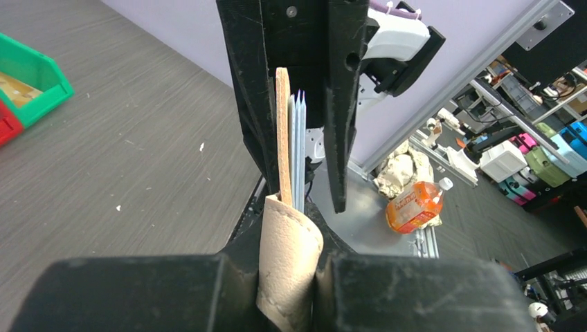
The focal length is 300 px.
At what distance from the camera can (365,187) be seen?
930 mm

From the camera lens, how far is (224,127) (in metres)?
0.770

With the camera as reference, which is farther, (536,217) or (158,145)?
(536,217)

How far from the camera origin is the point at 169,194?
1.858ft

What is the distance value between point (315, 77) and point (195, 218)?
0.450 metres

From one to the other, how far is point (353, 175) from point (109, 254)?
68.6 centimetres

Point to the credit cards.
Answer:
[297, 149]

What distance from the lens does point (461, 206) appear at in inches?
128.64

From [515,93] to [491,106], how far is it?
13.410 feet

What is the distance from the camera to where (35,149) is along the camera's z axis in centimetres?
48.8

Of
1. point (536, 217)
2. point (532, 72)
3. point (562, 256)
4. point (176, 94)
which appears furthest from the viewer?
point (536, 217)

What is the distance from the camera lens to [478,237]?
301.5cm

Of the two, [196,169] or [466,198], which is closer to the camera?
[196,169]

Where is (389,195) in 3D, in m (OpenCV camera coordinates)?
(0.299, 0.085, 0.929)

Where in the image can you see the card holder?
(286, 232)

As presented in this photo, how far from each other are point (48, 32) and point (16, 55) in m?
0.189

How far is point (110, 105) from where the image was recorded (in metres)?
0.621

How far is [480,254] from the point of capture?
9.240 feet

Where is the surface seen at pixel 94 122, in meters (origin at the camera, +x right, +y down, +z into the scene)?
(-0.386, -0.088, 0.576)
